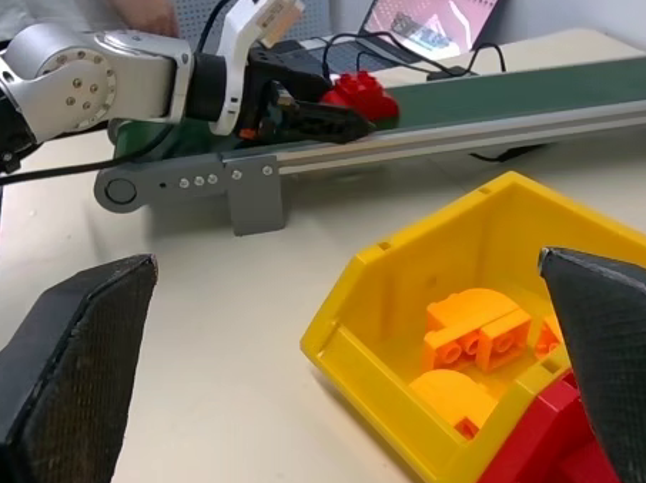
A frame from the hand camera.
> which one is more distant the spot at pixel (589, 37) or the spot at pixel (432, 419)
the spot at pixel (589, 37)
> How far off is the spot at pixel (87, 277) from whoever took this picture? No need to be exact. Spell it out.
three inches
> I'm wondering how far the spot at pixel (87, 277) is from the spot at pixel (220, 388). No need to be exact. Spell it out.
eleven inches
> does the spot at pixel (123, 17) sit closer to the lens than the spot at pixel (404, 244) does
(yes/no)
no
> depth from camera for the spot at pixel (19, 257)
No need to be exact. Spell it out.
eighteen inches
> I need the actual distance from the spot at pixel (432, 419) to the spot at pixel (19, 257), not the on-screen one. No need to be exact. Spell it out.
fourteen inches
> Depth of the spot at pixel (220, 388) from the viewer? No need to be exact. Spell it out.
thirteen inches
